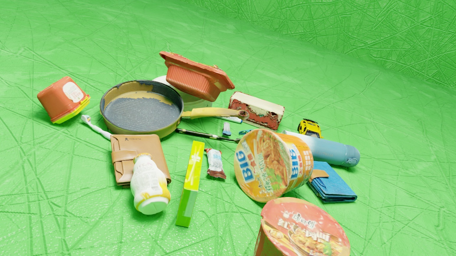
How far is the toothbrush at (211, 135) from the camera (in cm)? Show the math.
Edge pixels: (175, 130), (239, 141)
Actual size across the line of sight ≈ 17.1 cm
Size in pixels = √((239 − 175)² + (141 − 130)²) = 65 px
Focal length ≈ 330 px
Depth = focal length × actual size ÷ size in pixels = 330 × 17.1 ÷ 65 = 86.8 cm
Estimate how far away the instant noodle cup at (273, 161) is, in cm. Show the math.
Edge pixels: (234, 165), (313, 165)
Actual size across the line of sight ≈ 17.0 cm
Size in pixels = 313 − 234 = 79 px
Depth = focal length × actual size ÷ size in pixels = 330 × 17.0 ÷ 79 = 71.0 cm
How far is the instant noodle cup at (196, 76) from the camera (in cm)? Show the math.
Edge pixels: (165, 64), (234, 86)
Actual size across the line of sight ≈ 19.1 cm
Size in pixels = √((234 − 165)² + (86 − 64)²) = 72 px
Depth = focal length × actual size ÷ size in pixels = 330 × 19.1 ÷ 72 = 87.5 cm
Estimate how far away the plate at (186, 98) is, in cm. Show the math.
Edge pixels: (155, 78), (206, 107)
Actual size across the line of sight ≈ 17.3 cm
Size in pixels = √((206 − 155)² + (107 − 78)²) = 59 px
Depth = focal length × actual size ÷ size in pixels = 330 × 17.3 ÷ 59 = 96.8 cm
